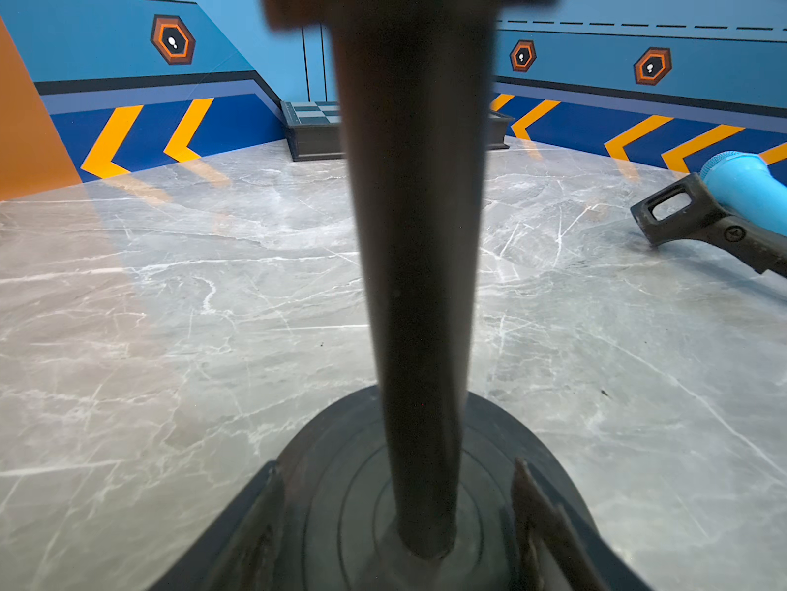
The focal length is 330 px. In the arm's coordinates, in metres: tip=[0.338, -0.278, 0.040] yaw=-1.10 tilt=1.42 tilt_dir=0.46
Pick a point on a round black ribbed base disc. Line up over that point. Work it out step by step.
Round black ribbed base disc: pixel (343, 550)
Where the gripper would land: (399, 493)
Error right in the picture ~ -0.015 m
Error up in the picture ~ -0.014 m
Picture right, in the arm's axes = (cos(yaw), sin(yaw)) = (cos(-1.10), sin(-1.10)) = (0.454, -0.891)
Picture up, in the arm's axes = (-sin(yaw), cos(yaw)) = (0.891, 0.454)
Move = error right * picture right + error up * picture up = -0.015 * (0.454, -0.891) + (-0.014) * (0.891, 0.454) = (-0.019, 0.007) m
New position = tip + move = (0.338, -0.278) + (-0.019, 0.007) = (0.319, -0.271) m
Distance to move = sqrt((-0.019)**2 + 0.007**2) = 0.02025 m
Lined up before the move (within 0.02 m)? 0.02025 >= 0.02, so no
